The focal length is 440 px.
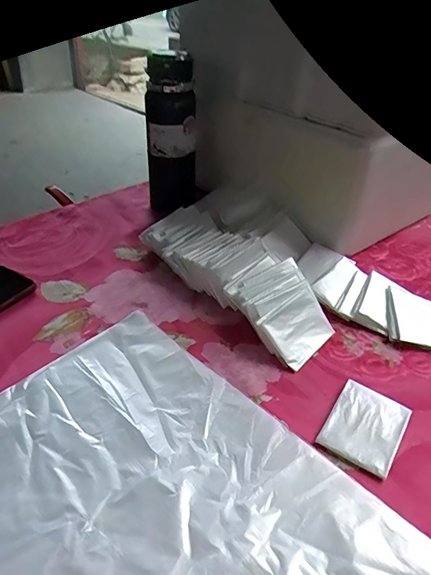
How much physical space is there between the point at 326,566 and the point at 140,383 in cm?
22.1

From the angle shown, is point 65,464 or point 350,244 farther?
point 350,244

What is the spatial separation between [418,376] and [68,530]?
35.7 cm

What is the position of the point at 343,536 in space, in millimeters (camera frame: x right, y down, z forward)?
(95, 184, 321)

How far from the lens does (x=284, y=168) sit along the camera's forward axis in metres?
0.63

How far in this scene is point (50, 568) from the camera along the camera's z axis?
30.1 cm

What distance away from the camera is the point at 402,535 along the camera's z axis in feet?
1.06

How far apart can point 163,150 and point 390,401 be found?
0.46 metres

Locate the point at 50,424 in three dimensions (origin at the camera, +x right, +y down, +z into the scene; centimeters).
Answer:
(-14.7, 12.3, 38.9)

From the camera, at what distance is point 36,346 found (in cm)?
46.7

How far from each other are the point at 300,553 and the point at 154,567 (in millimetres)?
104

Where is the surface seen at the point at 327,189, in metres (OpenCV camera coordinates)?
(0.156, -0.136, 0.607)

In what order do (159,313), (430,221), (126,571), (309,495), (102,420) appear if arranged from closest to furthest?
1. (126,571)
2. (309,495)
3. (102,420)
4. (159,313)
5. (430,221)

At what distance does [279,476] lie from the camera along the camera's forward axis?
0.36 meters

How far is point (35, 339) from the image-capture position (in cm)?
47.6

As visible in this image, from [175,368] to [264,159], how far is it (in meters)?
0.35

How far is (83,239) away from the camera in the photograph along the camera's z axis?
62.8 centimetres

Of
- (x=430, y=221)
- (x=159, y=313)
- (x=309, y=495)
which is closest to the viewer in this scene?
(x=309, y=495)

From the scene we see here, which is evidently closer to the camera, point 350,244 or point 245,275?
point 245,275

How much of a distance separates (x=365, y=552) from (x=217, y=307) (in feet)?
0.96

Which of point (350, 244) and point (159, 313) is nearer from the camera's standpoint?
point (159, 313)

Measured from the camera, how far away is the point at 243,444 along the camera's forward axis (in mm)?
381

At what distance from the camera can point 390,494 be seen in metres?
0.35
